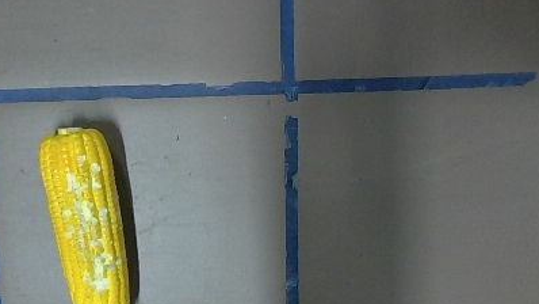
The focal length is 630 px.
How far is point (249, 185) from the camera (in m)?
0.489
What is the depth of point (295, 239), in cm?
49.8
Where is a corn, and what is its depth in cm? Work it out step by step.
Position in the image: (77, 174)
Edges: (58, 250), (124, 239)
Size in pixels = √((124 - 58)² + (250 - 239)²) = 67 px
Actual size ≈ 4.9 cm
Depth = focal length · actual size / size in pixels = 630 · 4.9 / 67 = 46.1 cm
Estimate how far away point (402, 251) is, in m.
0.499
